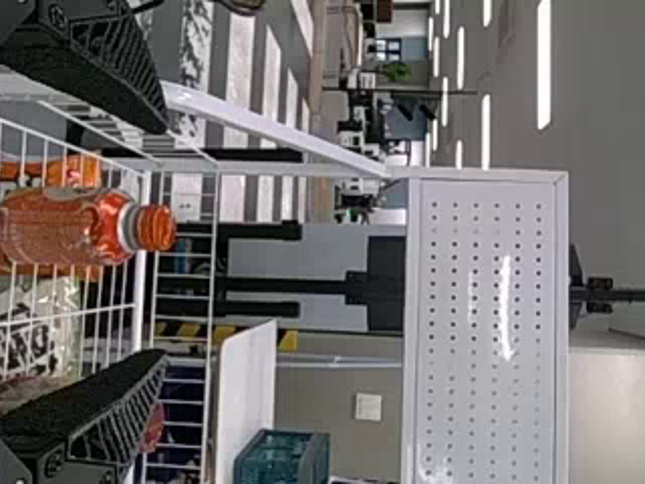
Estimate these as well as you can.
Estimate the distance from the camera to the spot at column 468, row 212.
Looks like 1.7 ft.
At what distance from the camera does the spot at column 619, row 134 appear?
I'd estimate 8.6 ft.
Kindly provide the distance between the spot at column 248, row 400 and the spot at column 625, row 113.
Around 8.9 ft, point to point.
Compare the depth of the spot at column 525, row 188 and the spot at column 625, row 113. Which is farther?
I think the spot at column 625, row 113.
Compute the depth of the spot at column 248, row 400 in camera coordinates.
Looks like 4.6 ft.
is the spot at column 254, row 29 more distant from the lens than the spot at column 408, row 61
Answer yes or no.
no
Kindly provide the distance between the spot at column 619, row 134 and the spot at column 525, row 188.
It's about 8.8 ft.
